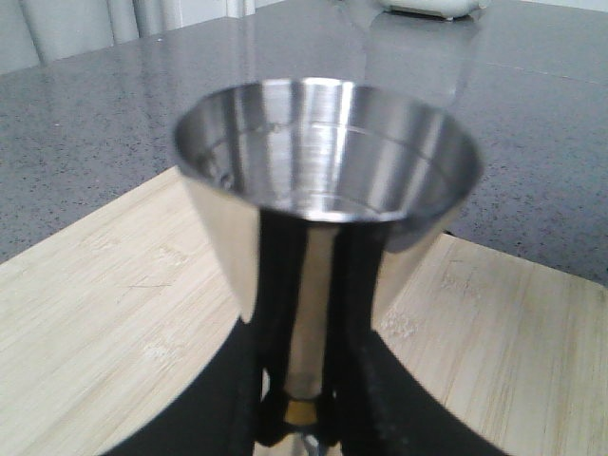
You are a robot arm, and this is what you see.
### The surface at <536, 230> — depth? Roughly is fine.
32 centimeters.

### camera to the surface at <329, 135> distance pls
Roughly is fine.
12 centimeters.

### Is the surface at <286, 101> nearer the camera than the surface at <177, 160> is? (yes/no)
No.

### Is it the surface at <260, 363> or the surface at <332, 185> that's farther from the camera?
The surface at <332, 185>.

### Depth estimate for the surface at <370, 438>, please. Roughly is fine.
7 centimeters.

